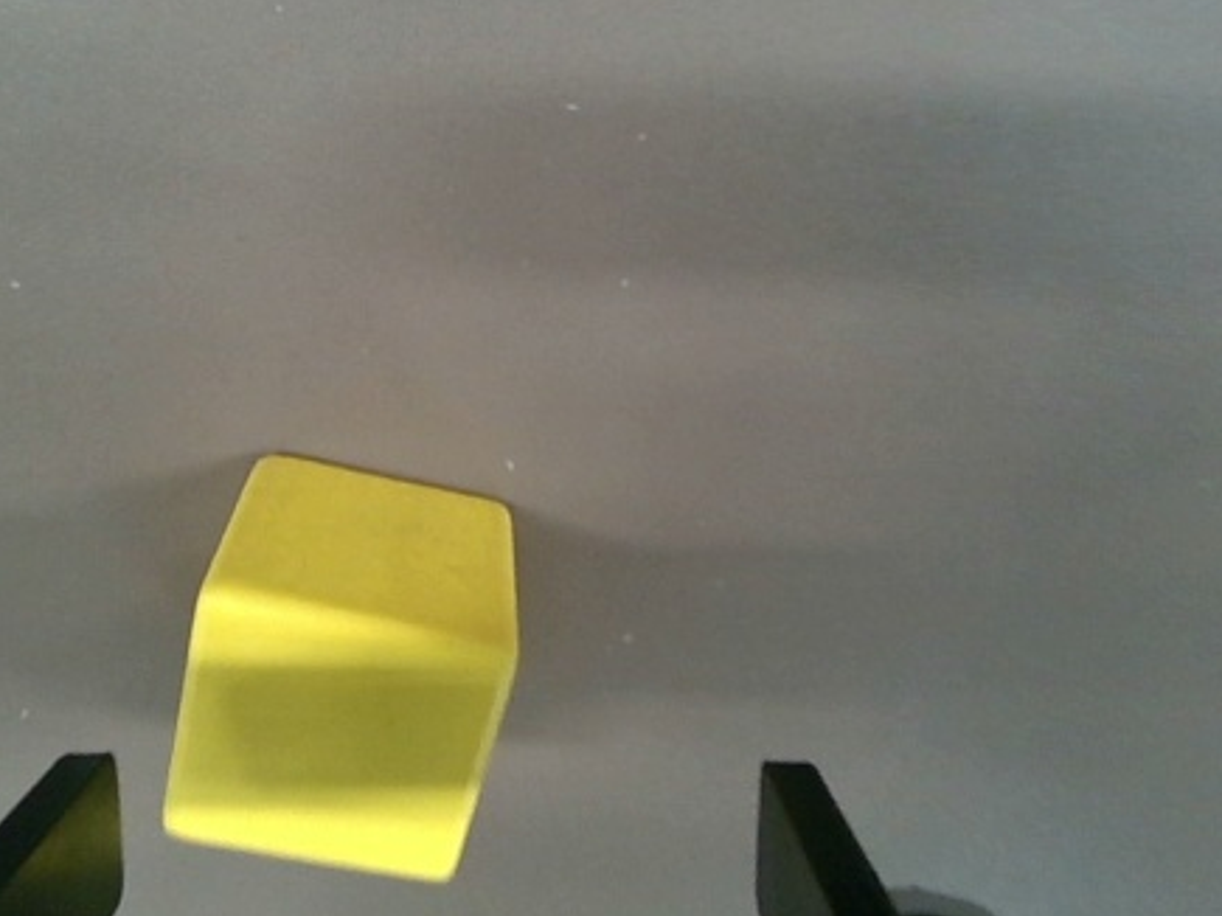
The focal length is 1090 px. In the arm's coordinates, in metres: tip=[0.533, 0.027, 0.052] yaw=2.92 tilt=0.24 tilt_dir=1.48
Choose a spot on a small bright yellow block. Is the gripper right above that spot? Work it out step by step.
Small bright yellow block: pixel (355, 642)
Spot straight below the gripper: (449, 765)
Gap right in the picture ≈ -0.014 m
Gap up in the picture ≈ 0.024 m
Picture right, in the arm's axes = (cos(yaw), sin(yaw)) = (cos(2.92), sin(2.92)) = (-0.976, 0.220)
Picture up, in the arm's axes = (-sin(yaw), cos(yaw)) = (-0.220, -0.976)
Move = gap right × picture right + gap up × picture up = -0.014 × (-0.976, 0.220) + 0.024 × (-0.220, -0.976) = (0.008, -0.027) m
New position = tip + move = (0.533, 0.027) + (0.008, -0.027) = (0.541, 0.000) m
Length of the move = √(0.008² + (-0.027)²) = 0.028 m
Lined up (within 0.02 m)? 0.028 ≥ 0.02, so no
